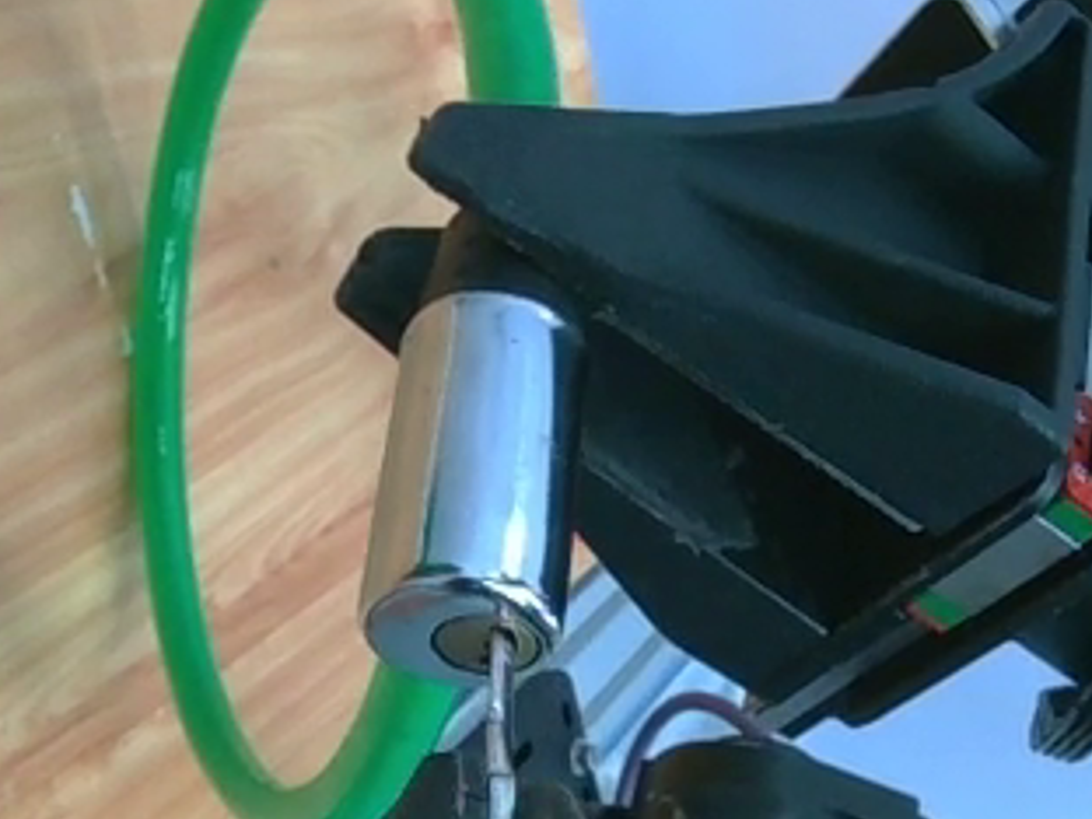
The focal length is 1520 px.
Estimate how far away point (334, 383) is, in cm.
45.1
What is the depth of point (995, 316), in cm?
18.6
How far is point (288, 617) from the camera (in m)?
0.432
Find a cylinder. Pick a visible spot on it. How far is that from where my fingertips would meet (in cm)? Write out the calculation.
Where the fingertips would meet: at (498, 813), depth ≈ 14.9 cm
Cylinder: at (474, 484), depth ≈ 15.5 cm
Forward = object depth − fingertip depth = 15.5 − 14.9 = 0.6 cm
Right of the fingertips ≈ -0.3 cm
Down from the fingertips ≈ -3.3 cm
Distance = √(forward² + right² + down²) = √(0.6² + (-0.3)² + (-3.3)²) = 3.4 cm
